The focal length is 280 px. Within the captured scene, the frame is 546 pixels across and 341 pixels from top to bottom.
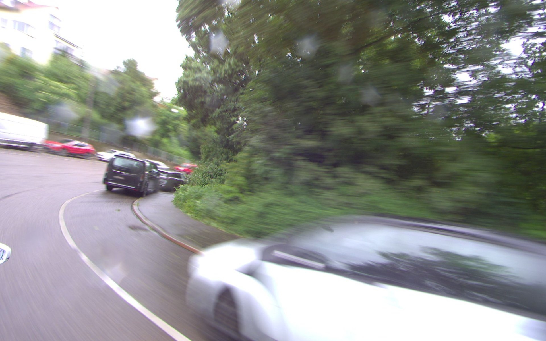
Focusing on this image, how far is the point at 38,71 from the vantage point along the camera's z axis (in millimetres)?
30402

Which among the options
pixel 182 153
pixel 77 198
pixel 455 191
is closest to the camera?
pixel 455 191

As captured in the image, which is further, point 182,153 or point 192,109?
point 182,153

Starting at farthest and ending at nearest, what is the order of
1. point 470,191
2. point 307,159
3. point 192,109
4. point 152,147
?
point 152,147
point 192,109
point 307,159
point 470,191

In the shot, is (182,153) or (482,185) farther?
(182,153)

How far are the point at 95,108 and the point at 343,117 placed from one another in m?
38.3

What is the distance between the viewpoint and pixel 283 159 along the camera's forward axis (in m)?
9.00

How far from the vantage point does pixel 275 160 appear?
27.2ft

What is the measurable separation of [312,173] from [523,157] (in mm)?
6909

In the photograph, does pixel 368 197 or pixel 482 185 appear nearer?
pixel 368 197

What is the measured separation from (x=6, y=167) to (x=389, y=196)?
1756 cm

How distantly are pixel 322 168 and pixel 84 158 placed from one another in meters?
29.1

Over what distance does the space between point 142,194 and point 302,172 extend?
34.9ft

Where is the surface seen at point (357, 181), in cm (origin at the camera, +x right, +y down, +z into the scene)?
(194, 7, 653)

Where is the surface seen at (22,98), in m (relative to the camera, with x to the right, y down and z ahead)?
(-25.76, -7.85, 28.75)

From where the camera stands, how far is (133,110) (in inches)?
1415

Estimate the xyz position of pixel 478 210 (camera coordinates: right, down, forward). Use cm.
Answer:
(467, 72, 641)

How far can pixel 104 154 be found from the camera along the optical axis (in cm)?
3117

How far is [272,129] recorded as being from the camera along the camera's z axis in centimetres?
770

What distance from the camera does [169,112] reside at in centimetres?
4101

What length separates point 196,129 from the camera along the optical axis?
72.4ft

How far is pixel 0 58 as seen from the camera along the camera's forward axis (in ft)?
96.7

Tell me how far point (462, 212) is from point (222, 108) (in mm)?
13067
